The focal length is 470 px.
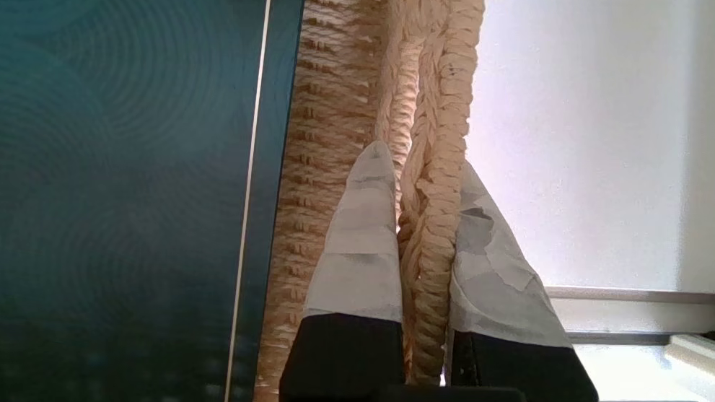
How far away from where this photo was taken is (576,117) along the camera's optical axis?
0.866ft

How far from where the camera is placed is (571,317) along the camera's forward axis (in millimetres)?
272

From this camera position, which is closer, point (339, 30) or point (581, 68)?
point (339, 30)

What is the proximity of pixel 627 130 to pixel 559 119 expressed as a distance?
0.044 m

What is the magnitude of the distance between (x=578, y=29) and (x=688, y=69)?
0.247 ft

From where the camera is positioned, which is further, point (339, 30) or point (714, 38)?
point (714, 38)

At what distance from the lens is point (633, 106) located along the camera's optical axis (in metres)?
0.268

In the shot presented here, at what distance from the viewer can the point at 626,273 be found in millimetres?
273

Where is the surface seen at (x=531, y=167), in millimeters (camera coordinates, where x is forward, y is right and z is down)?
(261, 99, -19)

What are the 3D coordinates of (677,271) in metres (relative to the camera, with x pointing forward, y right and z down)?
(0.275, 0.194, 0.043)

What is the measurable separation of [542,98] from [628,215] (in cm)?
8.7

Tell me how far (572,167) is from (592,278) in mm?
67

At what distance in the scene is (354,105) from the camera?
187 mm

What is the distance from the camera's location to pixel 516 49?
259mm

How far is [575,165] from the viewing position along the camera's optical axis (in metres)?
0.264

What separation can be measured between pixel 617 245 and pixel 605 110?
7.9 cm

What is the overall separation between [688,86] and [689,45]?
25 millimetres

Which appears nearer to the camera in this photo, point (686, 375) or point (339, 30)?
point (339, 30)

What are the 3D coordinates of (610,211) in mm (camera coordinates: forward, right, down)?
(268, 149, 6)

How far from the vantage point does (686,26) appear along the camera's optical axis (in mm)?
270

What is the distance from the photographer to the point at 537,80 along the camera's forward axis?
0.261m
